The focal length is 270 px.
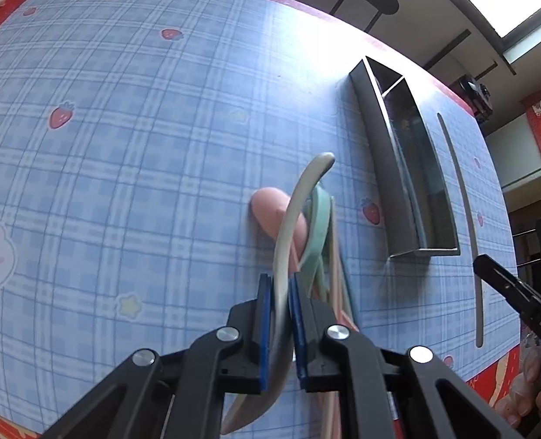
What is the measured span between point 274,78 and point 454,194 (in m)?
0.334

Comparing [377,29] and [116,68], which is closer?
[116,68]

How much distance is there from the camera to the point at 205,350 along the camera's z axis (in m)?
0.072

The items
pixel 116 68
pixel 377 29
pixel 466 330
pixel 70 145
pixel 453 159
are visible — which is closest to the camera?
pixel 70 145

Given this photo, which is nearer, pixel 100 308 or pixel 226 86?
pixel 100 308

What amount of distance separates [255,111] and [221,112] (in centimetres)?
3.6

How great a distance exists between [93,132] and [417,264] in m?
0.364

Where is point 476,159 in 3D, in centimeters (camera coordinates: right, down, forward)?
(46.5, -13.6, 46.4)

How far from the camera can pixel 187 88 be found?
0.235 metres

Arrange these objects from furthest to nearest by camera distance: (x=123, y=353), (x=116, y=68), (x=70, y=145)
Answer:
(x=116, y=68) → (x=70, y=145) → (x=123, y=353)

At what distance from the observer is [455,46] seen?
0.984 m

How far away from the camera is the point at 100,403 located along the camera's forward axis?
0.149 ft

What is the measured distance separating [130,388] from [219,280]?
14.4 cm

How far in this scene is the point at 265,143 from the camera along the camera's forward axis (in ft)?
0.815

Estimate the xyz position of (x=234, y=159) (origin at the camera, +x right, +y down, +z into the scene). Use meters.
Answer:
(-0.031, -0.053, 0.231)

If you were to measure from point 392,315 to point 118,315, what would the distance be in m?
0.251

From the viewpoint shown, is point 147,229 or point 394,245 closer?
point 147,229

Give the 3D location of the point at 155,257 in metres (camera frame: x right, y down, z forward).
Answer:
(-0.084, 0.028, 0.182)

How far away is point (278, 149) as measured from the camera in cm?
25.3

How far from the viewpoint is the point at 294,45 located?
1.059 ft

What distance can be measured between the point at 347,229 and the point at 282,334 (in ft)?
0.560

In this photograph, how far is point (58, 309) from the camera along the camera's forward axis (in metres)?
0.140

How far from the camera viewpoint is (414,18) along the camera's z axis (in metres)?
0.903
